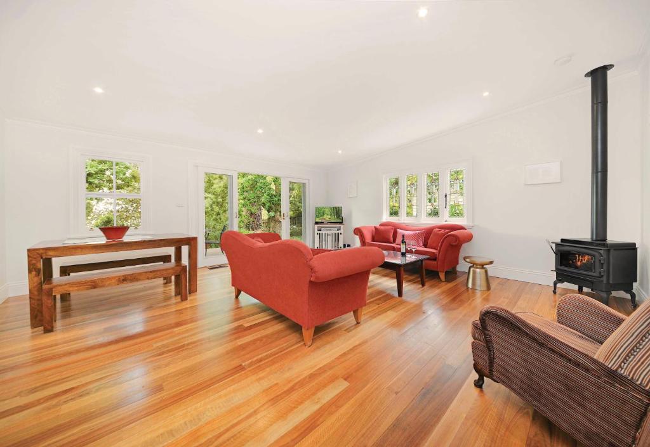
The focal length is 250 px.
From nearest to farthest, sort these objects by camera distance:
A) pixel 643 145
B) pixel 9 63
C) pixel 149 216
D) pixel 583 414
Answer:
pixel 583 414 → pixel 9 63 → pixel 643 145 → pixel 149 216

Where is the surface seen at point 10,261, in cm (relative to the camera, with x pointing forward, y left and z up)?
(318, 407, -49)

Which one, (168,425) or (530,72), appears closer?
(168,425)

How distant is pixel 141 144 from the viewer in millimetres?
4113

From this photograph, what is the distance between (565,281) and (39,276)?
5.45 meters

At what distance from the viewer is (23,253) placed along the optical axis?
3.27 meters

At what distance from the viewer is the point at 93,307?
8.75 ft

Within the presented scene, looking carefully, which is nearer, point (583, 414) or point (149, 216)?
point (583, 414)

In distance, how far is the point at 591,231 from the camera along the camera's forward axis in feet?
9.47

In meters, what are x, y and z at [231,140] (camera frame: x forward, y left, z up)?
(4.34, 1.65, 1.47)

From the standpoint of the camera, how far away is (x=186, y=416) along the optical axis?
1.26 meters

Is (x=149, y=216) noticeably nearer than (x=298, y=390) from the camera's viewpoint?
No

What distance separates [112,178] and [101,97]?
1.62 meters

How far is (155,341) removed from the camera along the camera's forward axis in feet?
6.57

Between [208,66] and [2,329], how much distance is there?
9.84ft

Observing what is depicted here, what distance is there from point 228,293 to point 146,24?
2.72 metres

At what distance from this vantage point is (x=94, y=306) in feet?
8.87

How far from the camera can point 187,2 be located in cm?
163

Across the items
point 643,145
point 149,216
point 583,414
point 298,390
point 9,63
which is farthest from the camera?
point 149,216

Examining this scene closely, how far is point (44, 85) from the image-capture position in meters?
2.50

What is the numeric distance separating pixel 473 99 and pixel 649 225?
2271 mm

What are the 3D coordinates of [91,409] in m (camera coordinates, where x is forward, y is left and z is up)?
(1.30, 1.24, -0.99)

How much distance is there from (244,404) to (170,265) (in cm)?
219
